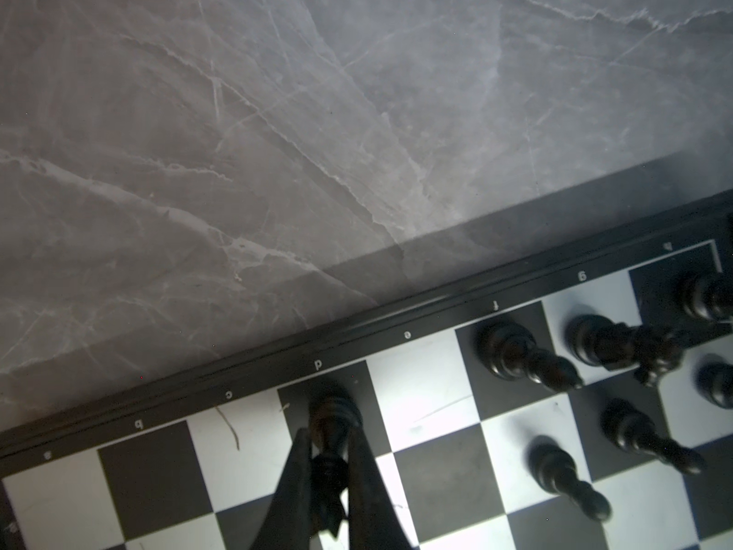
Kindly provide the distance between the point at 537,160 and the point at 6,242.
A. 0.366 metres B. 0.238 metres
B
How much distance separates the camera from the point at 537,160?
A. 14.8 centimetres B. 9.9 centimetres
A
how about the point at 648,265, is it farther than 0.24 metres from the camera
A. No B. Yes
A
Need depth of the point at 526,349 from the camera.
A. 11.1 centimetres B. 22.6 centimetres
A
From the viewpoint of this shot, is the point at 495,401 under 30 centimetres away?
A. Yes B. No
A
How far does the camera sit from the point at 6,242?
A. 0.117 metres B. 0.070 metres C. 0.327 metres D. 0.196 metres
A
